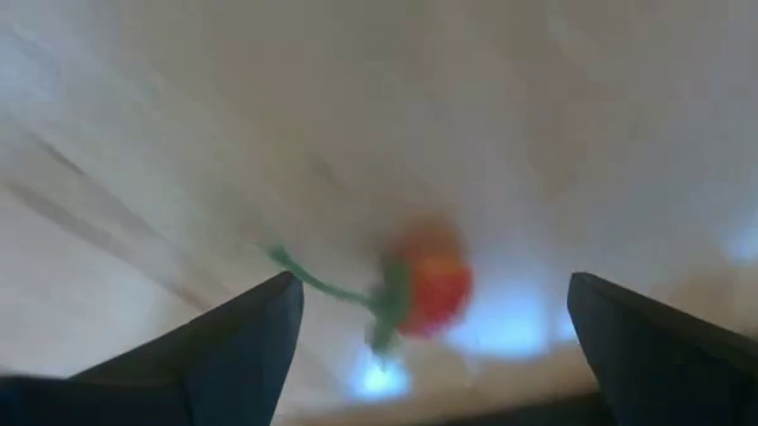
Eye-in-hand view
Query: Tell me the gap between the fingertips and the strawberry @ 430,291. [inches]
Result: 0.2in
